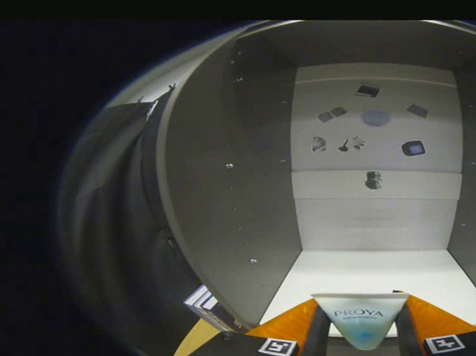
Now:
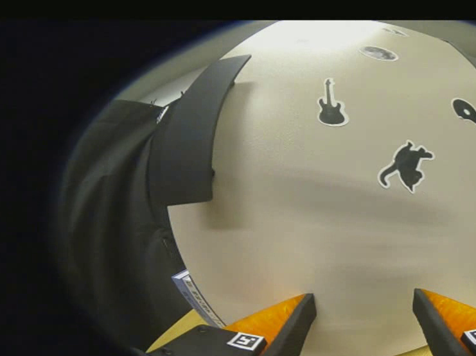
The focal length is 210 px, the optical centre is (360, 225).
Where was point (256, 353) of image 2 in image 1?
on the gripper
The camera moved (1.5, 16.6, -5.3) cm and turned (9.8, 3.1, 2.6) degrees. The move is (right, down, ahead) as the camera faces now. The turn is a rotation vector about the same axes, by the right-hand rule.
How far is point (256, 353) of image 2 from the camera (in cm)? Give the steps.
In image 1: it moves with the camera, so can't triangulate
Estimated depth ≈ 6.7 cm
